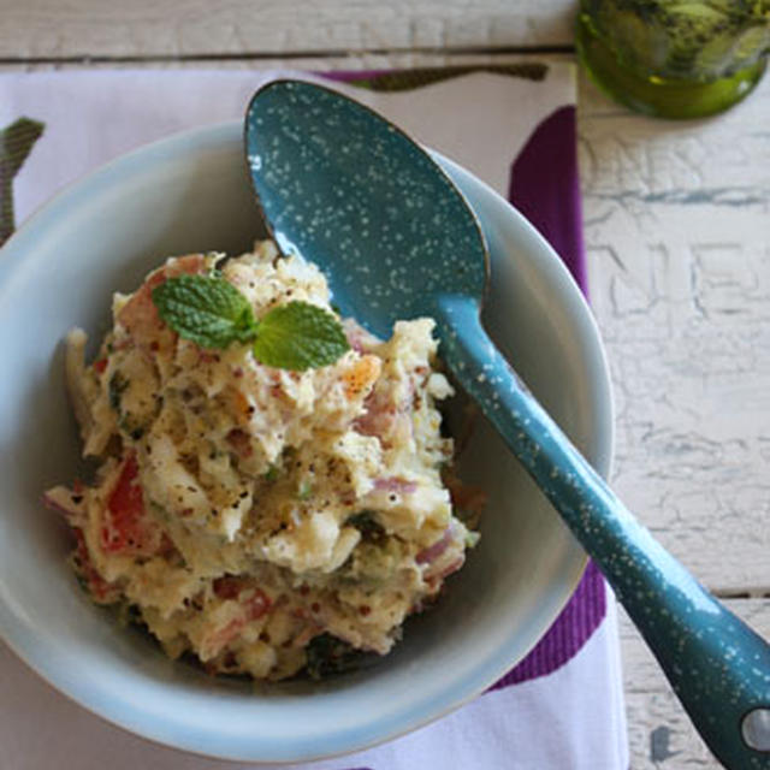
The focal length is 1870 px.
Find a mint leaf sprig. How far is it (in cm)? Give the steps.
Pixel: (240, 324)
Opposite edges: (153, 295), (345, 350)
Size in pixels = sqrt((345 - 153)**2 + (350 - 295)**2) = 200 px
True size ~ 4.9 cm
Distance = focal length * true size / size in pixels = 1870 * 4.9 / 200 = 45.8 cm
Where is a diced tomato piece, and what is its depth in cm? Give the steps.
Pixel: (129, 516)
Opposite edges: (125, 458), (131, 554)
Size in pixels = sqrt((131 - 125)**2 + (554 - 458)**2) = 96 px
True size ~ 2.5 cm
Distance = focal length * true size / size in pixels = 1870 * 2.5 / 96 = 48.7 cm
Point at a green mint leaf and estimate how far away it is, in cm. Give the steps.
Pixel: (205, 311)
Opposite edges: (153, 290), (255, 330)
Size in pixels = sqrt((255 - 153)**2 + (330 - 290)**2) = 110 px
True size ~ 2.7 cm
Distance = focal length * true size / size in pixels = 1870 * 2.7 / 110 = 45.9 cm
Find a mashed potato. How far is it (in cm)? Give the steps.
Pixel: (259, 480)
Opposite edges: (67, 343), (428, 599)
Size in pixels = sqrt((428 - 67)**2 + (599 - 343)**2) = 443 px
True size ~ 11.3 cm
Distance = focal length * true size / size in pixels = 1870 * 11.3 / 443 = 47.7 cm
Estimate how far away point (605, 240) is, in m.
0.595
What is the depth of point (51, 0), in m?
0.612
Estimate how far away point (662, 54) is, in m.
0.595
